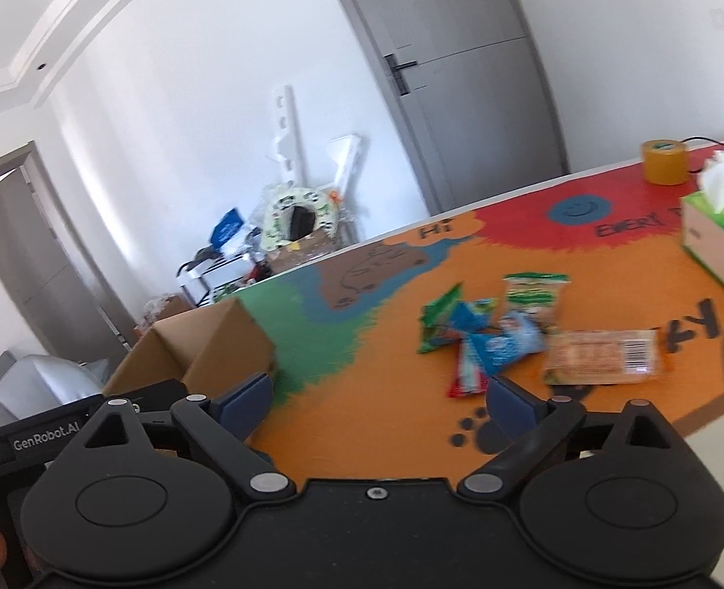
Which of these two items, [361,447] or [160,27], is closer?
[361,447]

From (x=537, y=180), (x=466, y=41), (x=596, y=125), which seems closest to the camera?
(x=596, y=125)

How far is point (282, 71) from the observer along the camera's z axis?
1.674 meters

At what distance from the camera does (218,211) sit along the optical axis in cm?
216.2

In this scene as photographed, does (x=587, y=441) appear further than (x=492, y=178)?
No

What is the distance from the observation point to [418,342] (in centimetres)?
35.5

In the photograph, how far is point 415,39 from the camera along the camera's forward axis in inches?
60.02

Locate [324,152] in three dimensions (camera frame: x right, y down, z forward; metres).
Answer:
(-0.213, -0.776, 1.903)

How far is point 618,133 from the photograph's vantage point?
3.433 ft

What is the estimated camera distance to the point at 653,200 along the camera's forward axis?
363mm

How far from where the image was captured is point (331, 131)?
1840mm

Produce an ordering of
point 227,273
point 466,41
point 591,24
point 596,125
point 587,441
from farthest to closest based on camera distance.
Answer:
point 227,273 > point 466,41 > point 596,125 > point 591,24 > point 587,441

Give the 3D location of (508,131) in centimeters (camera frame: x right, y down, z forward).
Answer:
(78.6, -87.9, 172.6)

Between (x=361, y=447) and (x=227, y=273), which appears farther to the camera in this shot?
(x=227, y=273)

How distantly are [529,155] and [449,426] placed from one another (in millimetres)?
1953

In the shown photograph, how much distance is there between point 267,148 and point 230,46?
0.669m

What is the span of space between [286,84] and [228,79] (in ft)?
1.164

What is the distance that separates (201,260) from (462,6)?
2.135 meters

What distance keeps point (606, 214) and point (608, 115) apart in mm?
1112

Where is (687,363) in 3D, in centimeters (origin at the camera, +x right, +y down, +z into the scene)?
(24.2, 5.3, 18.8)

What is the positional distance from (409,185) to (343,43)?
34.47 inches

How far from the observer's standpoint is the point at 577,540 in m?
0.038

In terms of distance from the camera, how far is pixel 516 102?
1.633 meters
